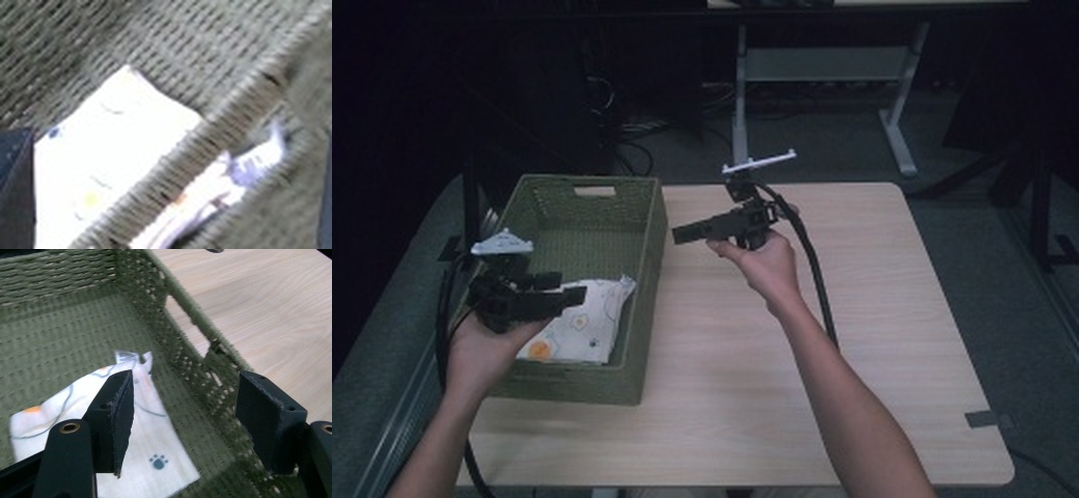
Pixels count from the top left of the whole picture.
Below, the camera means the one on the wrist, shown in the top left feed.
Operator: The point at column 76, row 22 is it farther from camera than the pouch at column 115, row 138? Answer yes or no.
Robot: yes
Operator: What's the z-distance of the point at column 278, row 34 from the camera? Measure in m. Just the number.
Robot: 0.366
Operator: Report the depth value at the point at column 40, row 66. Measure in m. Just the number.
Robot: 0.439
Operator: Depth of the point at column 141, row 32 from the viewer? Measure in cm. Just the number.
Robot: 44.1
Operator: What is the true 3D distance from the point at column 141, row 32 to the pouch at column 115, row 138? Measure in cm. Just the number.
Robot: 10.9
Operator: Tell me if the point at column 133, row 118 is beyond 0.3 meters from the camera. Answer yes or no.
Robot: yes
